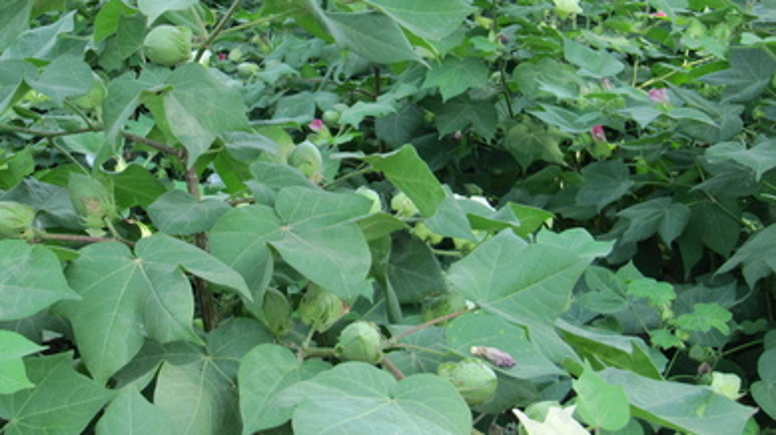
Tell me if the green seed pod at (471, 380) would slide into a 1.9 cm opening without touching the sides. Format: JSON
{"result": false}
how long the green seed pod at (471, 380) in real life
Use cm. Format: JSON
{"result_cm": 4.4}
